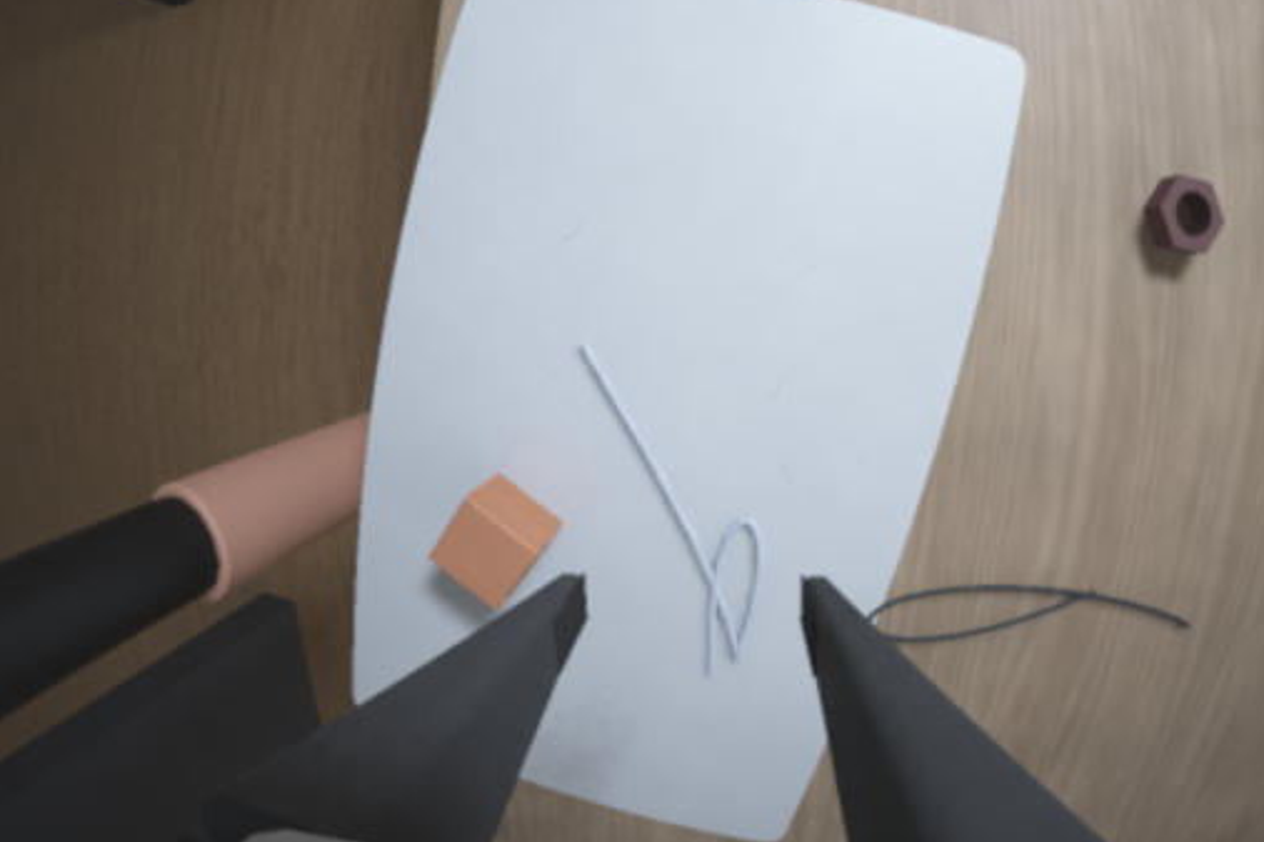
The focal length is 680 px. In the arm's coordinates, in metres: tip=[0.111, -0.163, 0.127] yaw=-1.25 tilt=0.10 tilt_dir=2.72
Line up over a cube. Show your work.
Cube: at (495, 540)
Spot straight below the gripper: (735, 434)
Gap right in the picture ~ -0.113 m
Gap up in the picture ~ -0.047 m
Picture right, in the arm's axes = (cos(yaw), sin(yaw)) = (cos(-1.25), sin(-1.25)) = (0.315, -0.949)
Picture up, in the arm's axes = (-sin(yaw), cos(yaw)) = (0.949, 0.315)
Move = gap right * picture right + gap up * picture up = -0.113 * (0.315, -0.949) + (-0.047) * (0.949, 0.315) = (-0.080, 0.092) m
Target = tip + move = (0.111, -0.163) + (-0.080, 0.092) = (0.031, -0.071) m
Distance to move = sqrt((-0.080)**2 + 0.092**2) = 0.122 m
Lined up to begin with (within 0.02 m)? 0.122 >= 0.02, so no
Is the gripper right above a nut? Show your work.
Nut: at (1200, 216)
Spot straight below the gripper: (735, 434)
Gap right in the picture ~ 0.255 m
Gap up in the picture ~ 0.114 m
Picture right, in the arm's axes = (cos(yaw), sin(yaw)) = (cos(-1.25), sin(-1.25)) = (0.315, -0.949)
Picture up, in the arm's axes = (-sin(yaw), cos(yaw)) = (0.949, 0.315)
Move = gap right * picture right + gap up * picture up = 0.255 * (0.315, -0.949) + 0.114 * (0.949, 0.315) = (0.189, -0.206) m
Target = tip + move = (0.111, -0.163) + (0.189, -0.206) = (0.300, -0.369) m
Distance to move = sqrt(0.189**2 + (-0.206)**2) = 0.280 m
Lined up (within 0.02 m)? 0.280 >= 0.02, so no
